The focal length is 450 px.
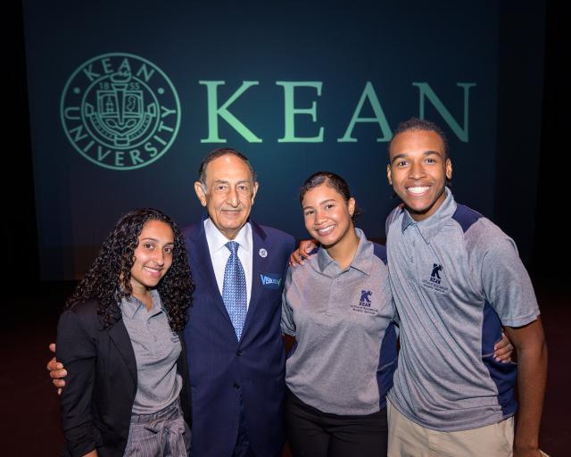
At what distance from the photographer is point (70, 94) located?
652cm

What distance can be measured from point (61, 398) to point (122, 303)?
1.19 feet

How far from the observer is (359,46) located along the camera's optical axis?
6.92 metres

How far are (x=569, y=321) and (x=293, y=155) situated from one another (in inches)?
165

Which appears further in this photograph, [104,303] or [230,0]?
[230,0]

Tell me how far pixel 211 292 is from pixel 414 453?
3.20 feet

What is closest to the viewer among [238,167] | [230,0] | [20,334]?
[238,167]

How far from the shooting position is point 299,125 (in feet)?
22.6

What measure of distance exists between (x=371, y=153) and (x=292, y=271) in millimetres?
5450

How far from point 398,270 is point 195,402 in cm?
95

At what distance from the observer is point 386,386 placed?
70.2 inches

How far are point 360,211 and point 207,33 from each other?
5.57 m

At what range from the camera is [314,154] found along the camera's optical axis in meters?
6.97

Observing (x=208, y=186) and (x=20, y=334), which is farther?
(x=20, y=334)

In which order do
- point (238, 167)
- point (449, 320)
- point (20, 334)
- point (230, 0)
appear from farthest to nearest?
point (230, 0) > point (20, 334) > point (238, 167) > point (449, 320)

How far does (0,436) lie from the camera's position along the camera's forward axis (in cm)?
301

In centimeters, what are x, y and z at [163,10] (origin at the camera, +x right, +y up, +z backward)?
(-178, 318, -659)

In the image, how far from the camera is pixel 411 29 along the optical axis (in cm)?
700

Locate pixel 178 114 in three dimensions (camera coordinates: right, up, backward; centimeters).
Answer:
(-157, 168, -668)

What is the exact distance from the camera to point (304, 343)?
180cm

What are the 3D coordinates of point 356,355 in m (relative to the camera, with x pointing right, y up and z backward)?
(0.27, -0.49, -1.73)

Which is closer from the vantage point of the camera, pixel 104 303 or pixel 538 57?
pixel 104 303

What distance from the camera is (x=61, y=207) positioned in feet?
22.2
